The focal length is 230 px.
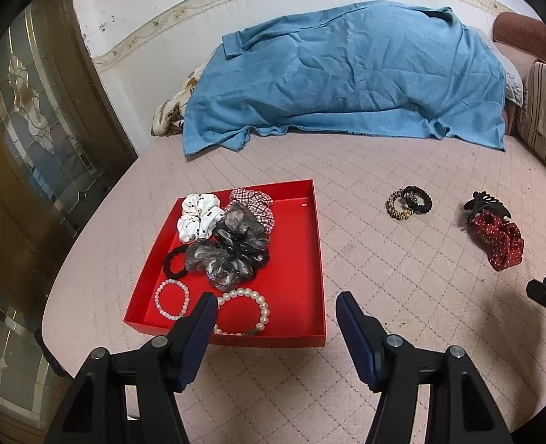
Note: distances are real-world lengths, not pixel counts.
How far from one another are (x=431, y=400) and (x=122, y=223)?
0.574m

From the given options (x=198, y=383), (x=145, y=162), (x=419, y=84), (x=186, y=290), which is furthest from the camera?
(x=145, y=162)

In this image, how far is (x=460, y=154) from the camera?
36.6 centimetres

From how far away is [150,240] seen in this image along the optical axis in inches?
14.57

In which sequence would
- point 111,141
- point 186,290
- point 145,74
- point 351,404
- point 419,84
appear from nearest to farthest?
point 351,404 → point 186,290 → point 419,84 → point 145,74 → point 111,141

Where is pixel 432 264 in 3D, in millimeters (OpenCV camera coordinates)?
(197, 49, 227)

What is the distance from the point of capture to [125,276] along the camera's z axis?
317 mm

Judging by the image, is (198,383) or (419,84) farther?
(419,84)

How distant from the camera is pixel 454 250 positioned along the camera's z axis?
0.229 m

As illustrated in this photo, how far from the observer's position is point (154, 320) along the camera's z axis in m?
0.243

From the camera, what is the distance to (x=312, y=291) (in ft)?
0.792

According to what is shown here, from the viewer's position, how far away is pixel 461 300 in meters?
0.182

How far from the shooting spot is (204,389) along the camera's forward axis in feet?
0.591

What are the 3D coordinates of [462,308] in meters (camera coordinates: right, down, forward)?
(0.213, 0.092, 0.174)

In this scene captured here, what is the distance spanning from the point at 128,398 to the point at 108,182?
1057mm

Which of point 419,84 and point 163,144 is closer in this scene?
point 419,84

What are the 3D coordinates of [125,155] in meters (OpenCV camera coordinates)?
(-0.785, -0.368, 0.992)

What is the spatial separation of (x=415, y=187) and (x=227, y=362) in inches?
14.25

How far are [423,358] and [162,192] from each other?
0.543 m

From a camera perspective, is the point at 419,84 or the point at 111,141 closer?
the point at 419,84

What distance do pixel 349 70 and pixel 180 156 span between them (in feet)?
1.654

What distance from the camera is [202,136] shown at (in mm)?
600

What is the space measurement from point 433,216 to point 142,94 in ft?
4.139
